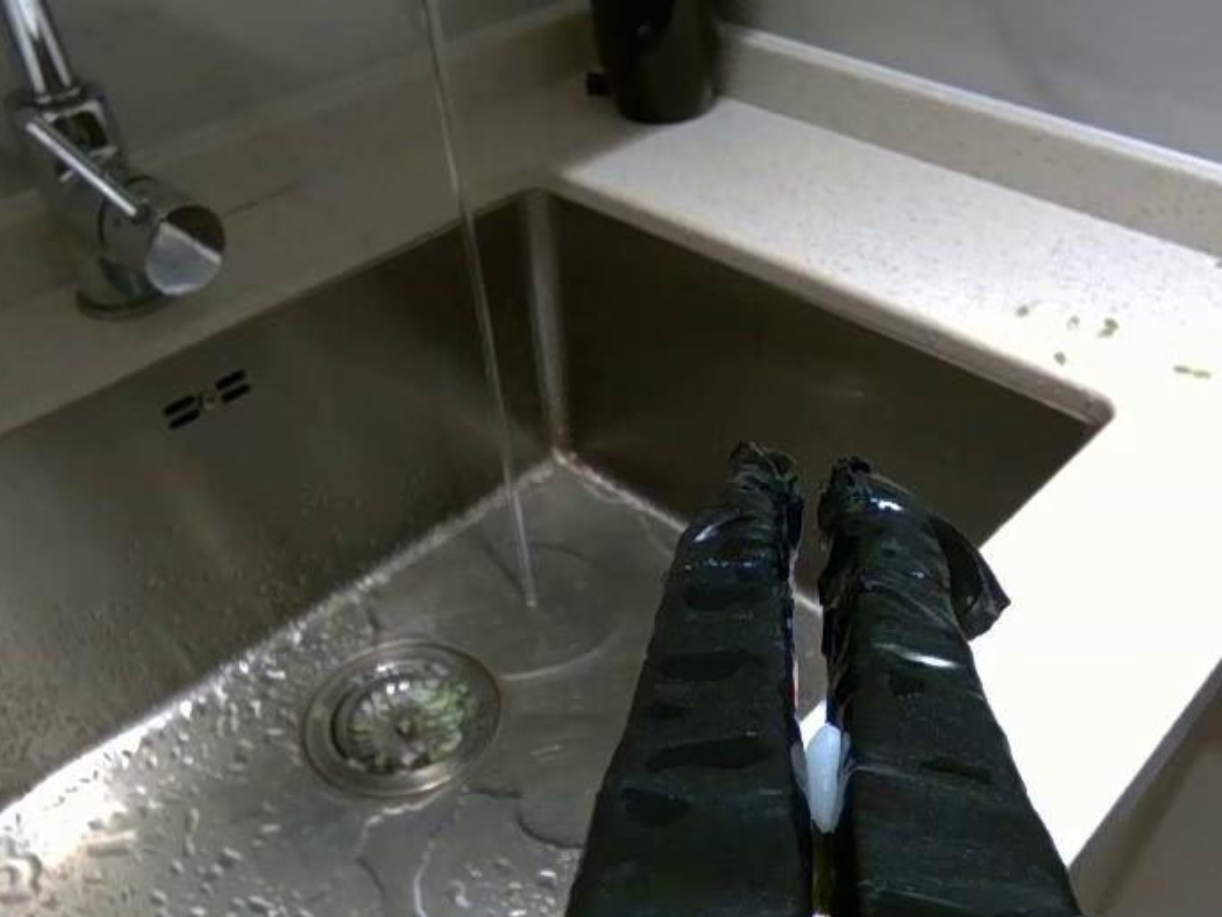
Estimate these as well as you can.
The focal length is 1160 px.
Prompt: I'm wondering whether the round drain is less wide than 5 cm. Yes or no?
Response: no

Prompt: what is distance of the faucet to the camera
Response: Maybe 51.9 cm.

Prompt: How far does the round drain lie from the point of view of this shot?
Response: Its depth is about 68.9 cm.

